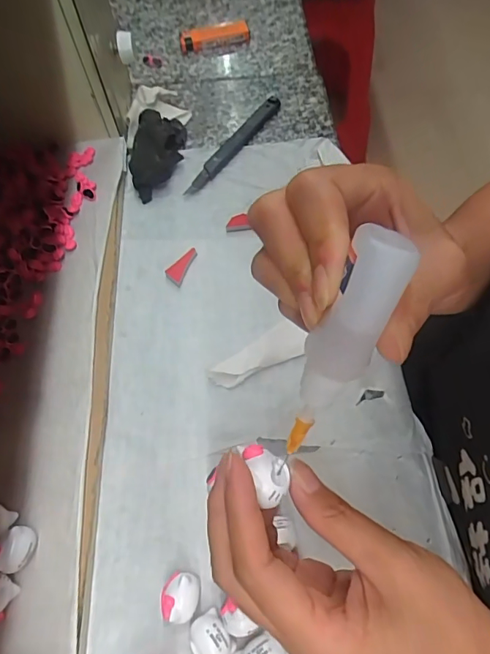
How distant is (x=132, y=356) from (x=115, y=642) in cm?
18.0

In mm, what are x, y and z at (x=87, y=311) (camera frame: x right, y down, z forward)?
(-121, -12, 354)

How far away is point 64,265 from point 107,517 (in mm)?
198

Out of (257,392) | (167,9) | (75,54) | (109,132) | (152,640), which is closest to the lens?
(152,640)

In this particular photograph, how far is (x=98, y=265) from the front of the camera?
37.2 centimetres

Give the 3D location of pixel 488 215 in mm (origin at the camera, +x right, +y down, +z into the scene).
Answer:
(153, -70, 289)

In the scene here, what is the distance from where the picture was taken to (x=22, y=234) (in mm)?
372

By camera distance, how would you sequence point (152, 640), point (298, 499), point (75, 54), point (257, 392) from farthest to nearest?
point (75, 54) > point (257, 392) > point (152, 640) > point (298, 499)

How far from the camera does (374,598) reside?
0.541 feet

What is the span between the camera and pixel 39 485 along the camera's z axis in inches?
11.68

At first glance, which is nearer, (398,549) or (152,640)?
(398,549)

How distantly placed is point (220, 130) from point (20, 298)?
0.255 m

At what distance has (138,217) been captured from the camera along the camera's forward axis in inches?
16.39

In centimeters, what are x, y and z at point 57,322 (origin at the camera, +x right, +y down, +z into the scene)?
(-14.3, -0.3, 35.1)

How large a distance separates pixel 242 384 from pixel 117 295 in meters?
0.127

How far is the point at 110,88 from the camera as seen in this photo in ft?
1.400

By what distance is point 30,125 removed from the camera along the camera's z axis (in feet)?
1.378

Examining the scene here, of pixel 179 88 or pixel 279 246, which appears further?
pixel 179 88

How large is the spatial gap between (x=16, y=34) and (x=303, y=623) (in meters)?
0.446

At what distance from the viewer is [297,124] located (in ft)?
1.534

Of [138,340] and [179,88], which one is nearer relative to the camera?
[138,340]

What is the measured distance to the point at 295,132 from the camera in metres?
0.461

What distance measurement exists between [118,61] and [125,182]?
0.404 feet
